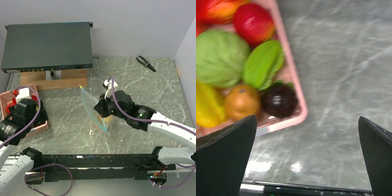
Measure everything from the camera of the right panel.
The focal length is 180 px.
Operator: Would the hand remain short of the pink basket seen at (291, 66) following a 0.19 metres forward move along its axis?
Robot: nope
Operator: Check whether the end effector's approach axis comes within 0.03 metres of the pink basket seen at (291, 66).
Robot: nope
